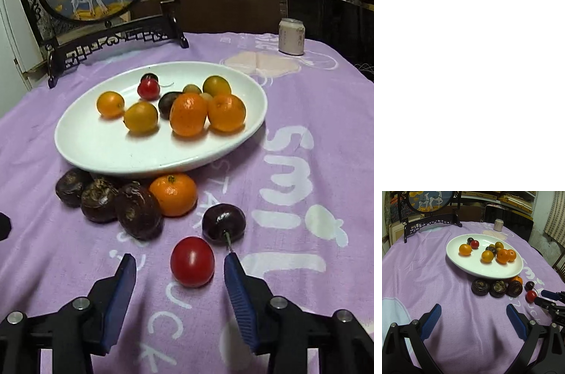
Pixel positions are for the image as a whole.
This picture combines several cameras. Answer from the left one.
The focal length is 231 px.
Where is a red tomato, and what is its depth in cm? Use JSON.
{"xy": [192, 261], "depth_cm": 13.7}
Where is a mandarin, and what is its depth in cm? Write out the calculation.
Location: (173, 195)
Edge pixels: (166, 175), (187, 213)
Apparent size = sqrt((187 - 166)**2 + (213 - 175)**2) = 43 px
Physical size ~ 3.4 cm
Depth = focal length * physical size / apparent size = 231 * 3.4 / 43 = 18.3 cm
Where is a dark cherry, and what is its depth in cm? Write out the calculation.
Location: (223, 222)
Edge pixels: (202, 225), (246, 225)
Apparent size = 246 - 202 = 44 px
Physical size ~ 3.1 cm
Depth = focal length * physical size / apparent size = 231 * 3.1 / 44 = 16.3 cm
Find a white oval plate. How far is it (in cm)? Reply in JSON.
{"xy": [108, 154], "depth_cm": 24.1}
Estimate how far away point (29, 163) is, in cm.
26.8
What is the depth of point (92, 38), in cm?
48.9
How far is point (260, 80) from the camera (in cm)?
32.7
